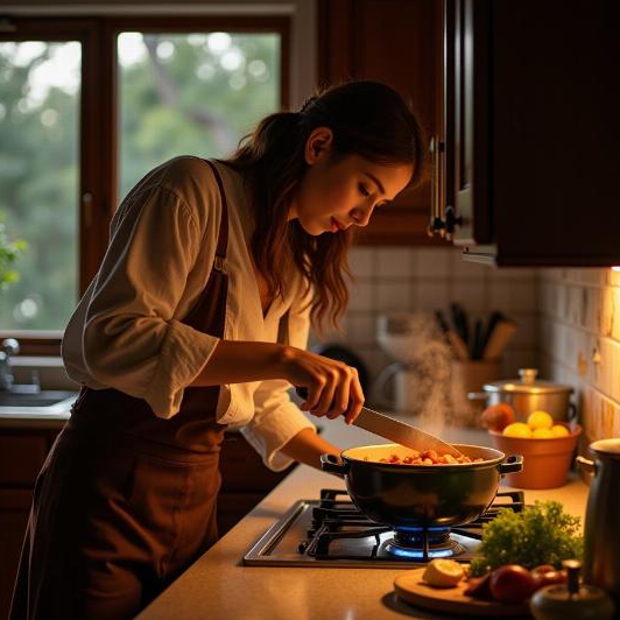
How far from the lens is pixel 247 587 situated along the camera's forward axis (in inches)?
57.4

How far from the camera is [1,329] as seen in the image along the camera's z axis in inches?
158

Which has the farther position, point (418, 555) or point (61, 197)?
point (61, 197)

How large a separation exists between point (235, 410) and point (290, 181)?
0.39m

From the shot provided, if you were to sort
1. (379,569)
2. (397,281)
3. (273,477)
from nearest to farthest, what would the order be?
1. (379,569)
2. (273,477)
3. (397,281)

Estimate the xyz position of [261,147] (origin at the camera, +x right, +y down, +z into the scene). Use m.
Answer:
(-0.08, -0.28, 1.86)

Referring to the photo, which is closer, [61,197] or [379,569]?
[379,569]

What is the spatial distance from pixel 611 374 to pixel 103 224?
86.8 inches

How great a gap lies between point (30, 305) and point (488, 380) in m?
1.73

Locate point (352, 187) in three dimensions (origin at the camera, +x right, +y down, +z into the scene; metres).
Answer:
(0.07, -0.20, 1.77)

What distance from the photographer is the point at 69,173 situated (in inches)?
157

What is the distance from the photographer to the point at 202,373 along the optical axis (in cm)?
157

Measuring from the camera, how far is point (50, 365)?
147 inches

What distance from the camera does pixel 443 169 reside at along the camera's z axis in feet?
5.84

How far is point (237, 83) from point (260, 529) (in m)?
2.46

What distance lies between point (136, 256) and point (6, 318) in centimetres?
259

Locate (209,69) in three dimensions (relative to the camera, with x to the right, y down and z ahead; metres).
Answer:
(-0.37, -0.88, 4.04)

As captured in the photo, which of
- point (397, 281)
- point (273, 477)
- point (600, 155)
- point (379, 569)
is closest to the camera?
point (600, 155)

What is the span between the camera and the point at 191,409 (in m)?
1.77

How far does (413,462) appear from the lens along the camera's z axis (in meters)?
1.69

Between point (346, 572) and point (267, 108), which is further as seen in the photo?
point (267, 108)

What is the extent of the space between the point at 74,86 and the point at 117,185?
0.39 metres

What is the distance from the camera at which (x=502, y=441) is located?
228 centimetres
